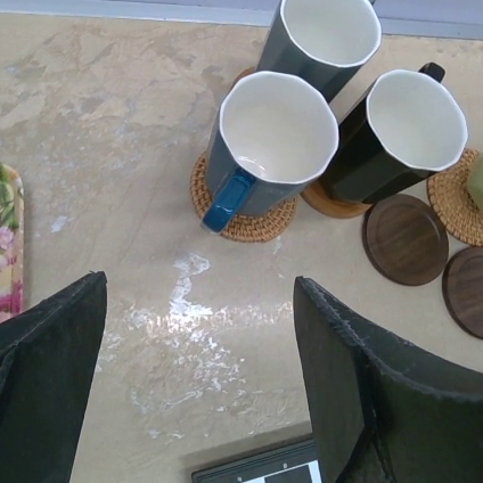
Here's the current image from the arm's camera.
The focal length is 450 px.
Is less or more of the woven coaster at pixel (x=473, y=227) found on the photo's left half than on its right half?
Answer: less
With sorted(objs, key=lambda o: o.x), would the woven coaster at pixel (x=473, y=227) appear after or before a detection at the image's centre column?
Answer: after
